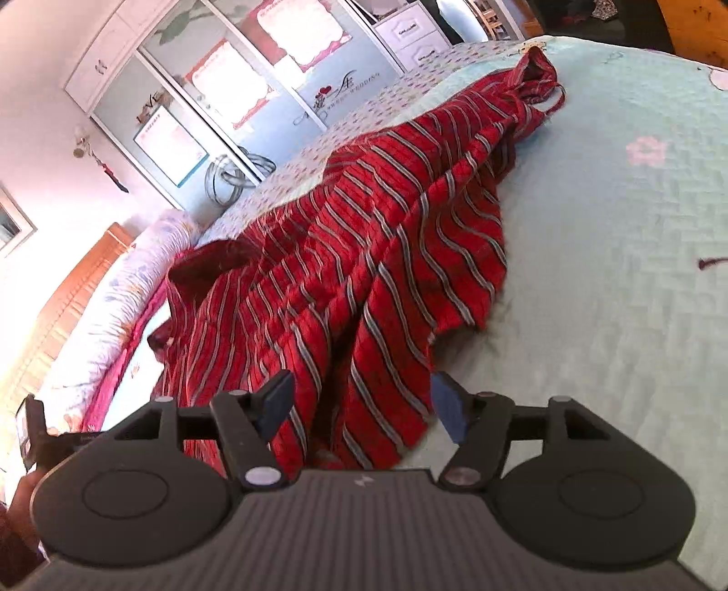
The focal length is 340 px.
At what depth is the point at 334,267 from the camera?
0.364 meters

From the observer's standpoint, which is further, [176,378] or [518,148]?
[176,378]

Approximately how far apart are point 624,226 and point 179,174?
2.818 meters

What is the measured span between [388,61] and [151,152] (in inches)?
75.07

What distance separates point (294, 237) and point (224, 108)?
2.172 metres

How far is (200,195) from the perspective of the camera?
7.769ft

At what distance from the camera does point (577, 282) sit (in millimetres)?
185

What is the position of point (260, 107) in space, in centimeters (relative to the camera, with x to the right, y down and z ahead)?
(-76.7, -138.0, 199.9)

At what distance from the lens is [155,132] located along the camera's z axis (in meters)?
1.972

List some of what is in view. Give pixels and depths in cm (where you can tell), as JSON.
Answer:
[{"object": "wooden headboard", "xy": [77, 282]}, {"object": "light blue quilted bed", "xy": [614, 272], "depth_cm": 16.9}, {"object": "sliding-door wardrobe", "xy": [218, 100], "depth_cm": 191.7}, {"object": "red striped shirt", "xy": [364, 272]}, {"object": "long floral pillow roll", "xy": [113, 309], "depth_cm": 106.5}]

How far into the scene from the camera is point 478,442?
0.227 ft

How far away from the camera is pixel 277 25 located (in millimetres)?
1602

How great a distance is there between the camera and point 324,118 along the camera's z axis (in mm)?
2085

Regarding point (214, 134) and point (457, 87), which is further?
point (214, 134)

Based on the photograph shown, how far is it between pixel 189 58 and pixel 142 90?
45.0cm

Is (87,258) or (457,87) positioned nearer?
(457,87)

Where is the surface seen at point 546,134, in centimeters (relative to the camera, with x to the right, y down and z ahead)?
(19.8, -19.0, 30.6)

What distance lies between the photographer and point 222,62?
1733 millimetres
